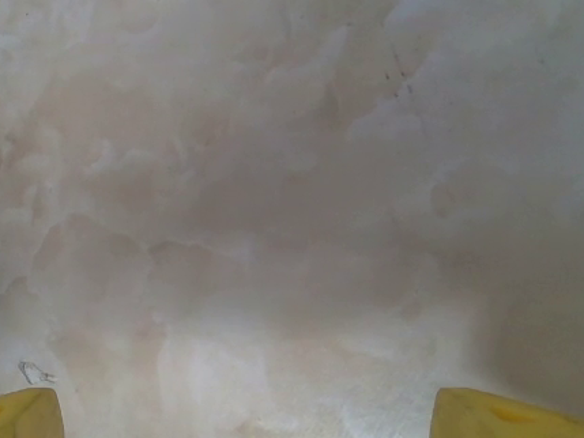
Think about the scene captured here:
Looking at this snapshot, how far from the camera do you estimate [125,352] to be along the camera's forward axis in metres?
0.146

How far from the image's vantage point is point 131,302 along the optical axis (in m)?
0.143

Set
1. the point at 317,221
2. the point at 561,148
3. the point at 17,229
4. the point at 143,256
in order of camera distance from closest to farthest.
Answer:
the point at 561,148
the point at 317,221
the point at 143,256
the point at 17,229

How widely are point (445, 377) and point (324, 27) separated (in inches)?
3.00

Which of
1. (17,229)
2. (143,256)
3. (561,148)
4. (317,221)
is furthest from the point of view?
(17,229)

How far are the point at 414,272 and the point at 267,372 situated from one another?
43 millimetres

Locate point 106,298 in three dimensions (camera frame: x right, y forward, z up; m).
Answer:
(-0.052, 0.147, -0.022)

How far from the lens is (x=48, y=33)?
147 millimetres

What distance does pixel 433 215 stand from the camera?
0.356 ft

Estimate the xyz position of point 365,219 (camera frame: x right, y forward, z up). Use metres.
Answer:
(0.015, 0.114, 0.000)

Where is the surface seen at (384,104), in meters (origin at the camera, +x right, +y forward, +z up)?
(0.019, 0.110, 0.023)

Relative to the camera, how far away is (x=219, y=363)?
133mm

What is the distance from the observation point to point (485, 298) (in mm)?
106

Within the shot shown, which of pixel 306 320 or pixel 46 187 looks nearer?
pixel 306 320

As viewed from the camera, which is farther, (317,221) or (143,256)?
(143,256)

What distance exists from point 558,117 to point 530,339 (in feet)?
0.134

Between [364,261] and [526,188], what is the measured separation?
0.112 ft

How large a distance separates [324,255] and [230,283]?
0.026 metres

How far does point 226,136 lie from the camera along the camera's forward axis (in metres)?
0.126

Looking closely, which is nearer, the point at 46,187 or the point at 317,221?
the point at 317,221

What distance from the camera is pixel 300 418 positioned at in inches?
4.92

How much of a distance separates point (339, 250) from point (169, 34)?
0.067 meters

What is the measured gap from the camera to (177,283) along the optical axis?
136 millimetres
